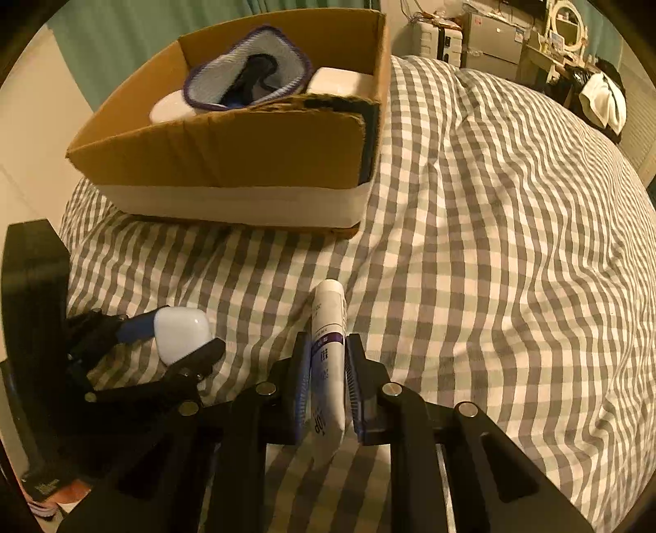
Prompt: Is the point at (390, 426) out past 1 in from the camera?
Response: Yes.

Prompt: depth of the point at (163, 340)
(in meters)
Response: 0.149

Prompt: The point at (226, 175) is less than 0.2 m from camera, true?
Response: Yes.

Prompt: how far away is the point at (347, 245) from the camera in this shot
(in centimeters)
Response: 17.9

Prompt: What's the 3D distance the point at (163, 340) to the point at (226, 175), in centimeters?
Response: 12.2

